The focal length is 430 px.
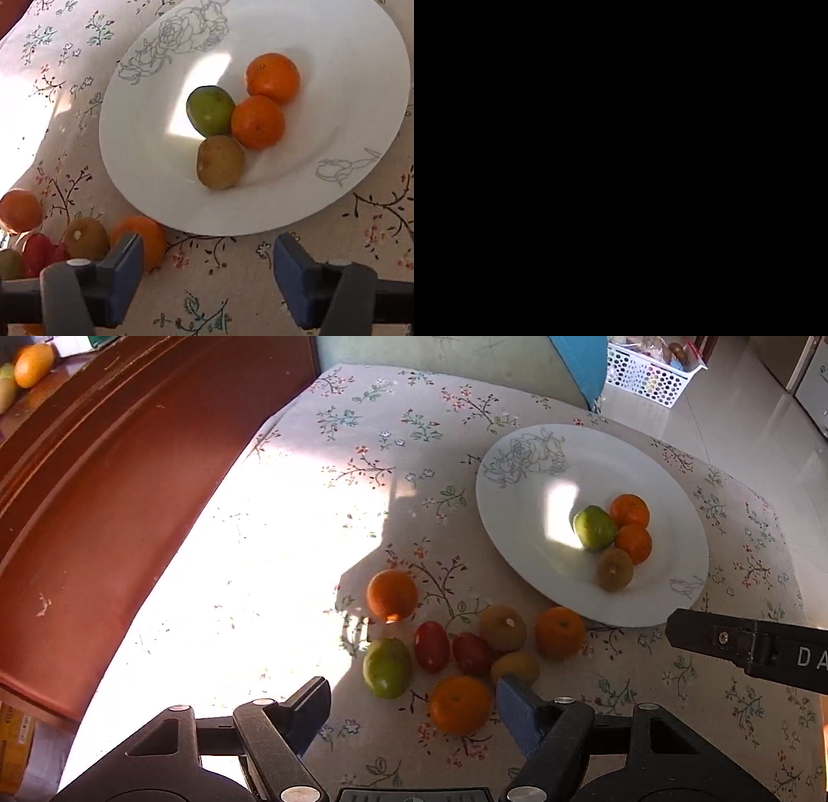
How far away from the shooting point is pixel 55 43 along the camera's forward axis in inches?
15.63

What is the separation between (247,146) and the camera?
0.241m

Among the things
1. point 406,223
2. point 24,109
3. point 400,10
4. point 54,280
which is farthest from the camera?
point 24,109

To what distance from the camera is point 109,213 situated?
10.93 inches

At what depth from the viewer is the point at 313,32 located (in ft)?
0.912

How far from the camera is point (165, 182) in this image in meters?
0.260

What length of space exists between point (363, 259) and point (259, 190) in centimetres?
6.7

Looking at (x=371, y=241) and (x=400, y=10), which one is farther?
(x=400, y=10)

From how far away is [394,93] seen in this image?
0.225 m

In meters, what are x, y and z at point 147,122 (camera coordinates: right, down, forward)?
(-0.040, -0.030, 0.291)

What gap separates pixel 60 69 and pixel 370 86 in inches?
10.53

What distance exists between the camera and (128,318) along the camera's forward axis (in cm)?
23.5

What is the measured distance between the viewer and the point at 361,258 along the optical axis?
0.678ft

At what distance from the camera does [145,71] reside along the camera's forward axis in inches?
12.26

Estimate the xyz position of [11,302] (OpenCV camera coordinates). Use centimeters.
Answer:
(-4.2, 2.9, 8.4)

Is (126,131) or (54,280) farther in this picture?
(126,131)

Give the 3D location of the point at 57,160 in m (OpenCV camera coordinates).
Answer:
(-0.114, -0.005, 0.319)

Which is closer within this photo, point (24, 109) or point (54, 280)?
point (54, 280)

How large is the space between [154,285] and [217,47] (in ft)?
0.562

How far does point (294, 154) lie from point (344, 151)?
3.0cm

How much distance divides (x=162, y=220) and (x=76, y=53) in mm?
211

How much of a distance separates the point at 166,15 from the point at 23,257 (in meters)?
0.210

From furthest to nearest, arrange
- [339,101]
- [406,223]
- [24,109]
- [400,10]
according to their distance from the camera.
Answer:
[24,109] > [400,10] > [339,101] > [406,223]
